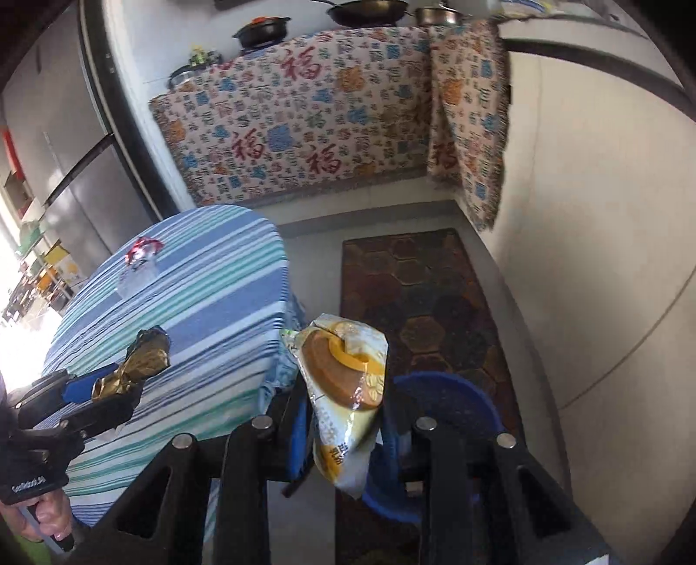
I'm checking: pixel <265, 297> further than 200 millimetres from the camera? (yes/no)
Yes

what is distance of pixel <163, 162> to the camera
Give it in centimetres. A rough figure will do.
74 centimetres

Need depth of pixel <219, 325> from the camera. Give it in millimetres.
296 millimetres

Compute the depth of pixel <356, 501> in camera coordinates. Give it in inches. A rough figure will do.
19 inches

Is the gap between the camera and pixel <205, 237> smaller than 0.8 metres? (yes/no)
Yes

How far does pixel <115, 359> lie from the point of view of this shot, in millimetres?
286 millimetres

